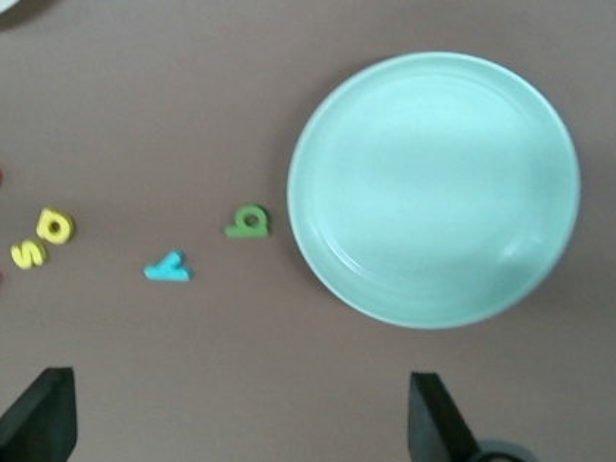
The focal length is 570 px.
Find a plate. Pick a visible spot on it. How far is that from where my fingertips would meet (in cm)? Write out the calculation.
Where the fingertips would meet: pixel (247, 384), depth ≈ 16.4 cm
Plate: pixel (435, 181), depth ≈ 41.7 cm
Ahead = object depth − fingertip depth = 41.7 − 16.4 = 25.3 cm
Right of the fingertips ≈ 12.2 cm
Down from the fingertips ≈ -5.7 cm
Straight-line distance = √(ahead² + right² + down²) = √(25.3² + 12.2² + (-5.7)²) = 28.7 cm
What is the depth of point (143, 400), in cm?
48.9
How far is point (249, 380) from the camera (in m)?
0.47
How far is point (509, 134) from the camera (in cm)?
40.0
